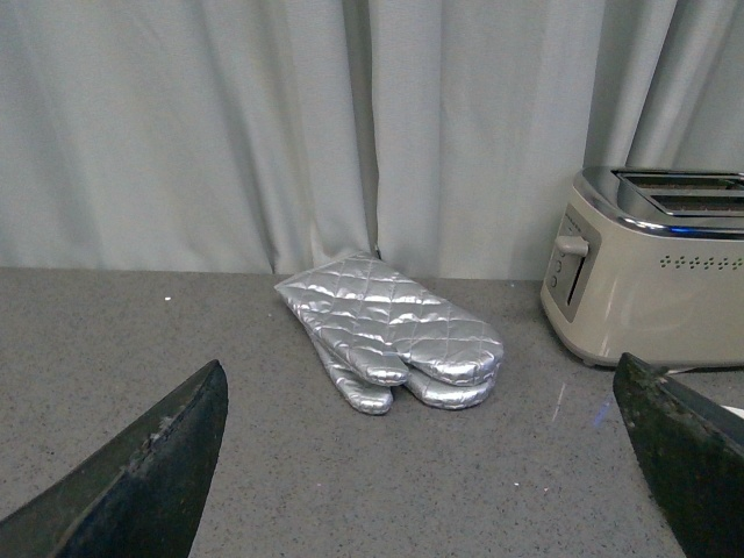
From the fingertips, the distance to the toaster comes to 42.6 centimeters.
